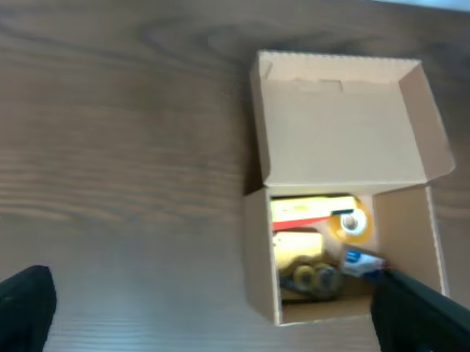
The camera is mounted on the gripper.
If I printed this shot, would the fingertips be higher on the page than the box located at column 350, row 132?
No
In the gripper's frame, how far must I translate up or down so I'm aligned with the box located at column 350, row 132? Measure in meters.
Down by 0.073 m
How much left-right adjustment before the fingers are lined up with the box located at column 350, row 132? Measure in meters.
Right by 0.160 m
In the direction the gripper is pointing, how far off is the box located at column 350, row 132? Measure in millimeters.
About 302 mm
